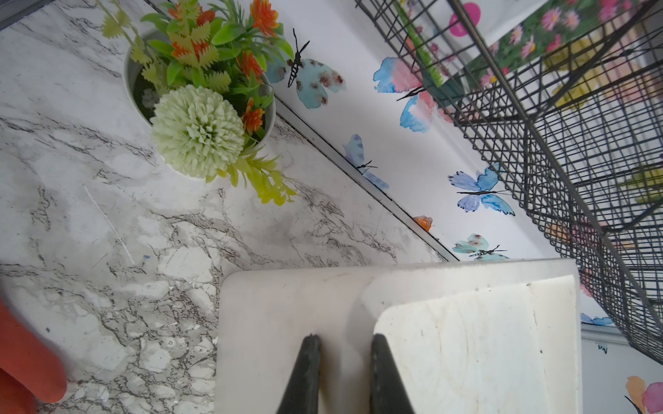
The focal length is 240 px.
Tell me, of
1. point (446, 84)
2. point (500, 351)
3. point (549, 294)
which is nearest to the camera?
point (446, 84)

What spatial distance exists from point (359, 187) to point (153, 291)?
0.344m

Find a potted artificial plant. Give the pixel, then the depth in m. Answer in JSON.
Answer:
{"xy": [198, 102], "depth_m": 0.173}

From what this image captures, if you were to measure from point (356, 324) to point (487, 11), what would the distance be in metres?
0.177

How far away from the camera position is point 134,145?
28.5 cm

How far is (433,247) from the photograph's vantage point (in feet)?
1.873

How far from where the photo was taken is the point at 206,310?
29.2 cm

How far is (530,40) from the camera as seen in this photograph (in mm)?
150

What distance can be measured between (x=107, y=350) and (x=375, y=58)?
42.4 cm

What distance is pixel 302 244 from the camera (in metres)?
0.376

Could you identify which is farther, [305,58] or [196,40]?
[305,58]

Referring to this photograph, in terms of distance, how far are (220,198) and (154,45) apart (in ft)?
0.578

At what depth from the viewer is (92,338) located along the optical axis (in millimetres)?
238

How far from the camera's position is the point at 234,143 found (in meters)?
0.191

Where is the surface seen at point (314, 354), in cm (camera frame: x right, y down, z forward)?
(-0.5, 4.5, 7.8)

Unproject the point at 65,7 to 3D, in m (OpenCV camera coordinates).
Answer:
(-0.294, -0.206, 0.274)

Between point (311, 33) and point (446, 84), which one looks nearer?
point (446, 84)

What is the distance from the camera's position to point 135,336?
0.836 ft
